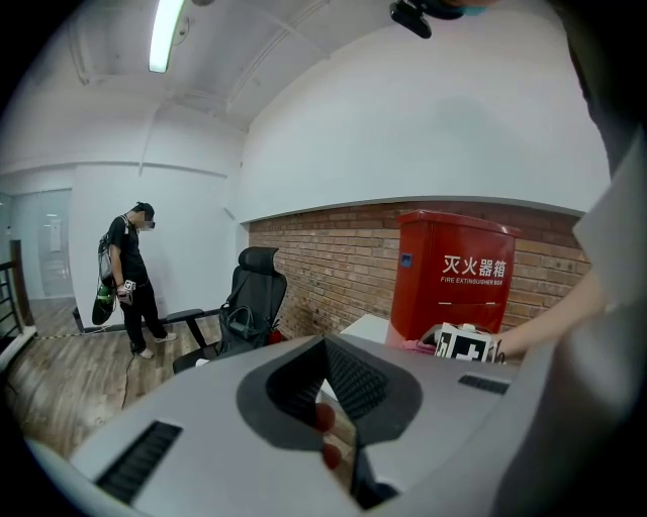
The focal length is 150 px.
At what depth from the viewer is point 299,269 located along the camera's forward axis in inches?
55.89

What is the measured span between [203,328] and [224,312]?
4.474ft

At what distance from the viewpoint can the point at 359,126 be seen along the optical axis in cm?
76.8

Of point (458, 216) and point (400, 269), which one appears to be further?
point (400, 269)

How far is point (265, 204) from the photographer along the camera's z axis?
1566 millimetres

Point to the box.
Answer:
[454,273]

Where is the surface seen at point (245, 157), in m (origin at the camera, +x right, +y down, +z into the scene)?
(-1.256, -1.669, 2.070)

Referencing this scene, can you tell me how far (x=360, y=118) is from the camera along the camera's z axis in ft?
2.472

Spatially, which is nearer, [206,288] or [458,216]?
[458,216]

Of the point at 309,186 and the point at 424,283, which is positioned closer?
the point at 424,283

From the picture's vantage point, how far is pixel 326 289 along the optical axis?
3.951 ft

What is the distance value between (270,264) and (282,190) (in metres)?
0.820

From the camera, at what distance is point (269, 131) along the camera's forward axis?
5.083ft

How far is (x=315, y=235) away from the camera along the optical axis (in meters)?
1.259

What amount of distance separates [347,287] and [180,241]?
2216 mm

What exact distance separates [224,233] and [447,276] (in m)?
2.567

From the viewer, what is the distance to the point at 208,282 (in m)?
1.960

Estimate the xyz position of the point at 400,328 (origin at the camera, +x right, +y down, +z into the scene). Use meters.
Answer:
(0.230, 0.205, 0.393)
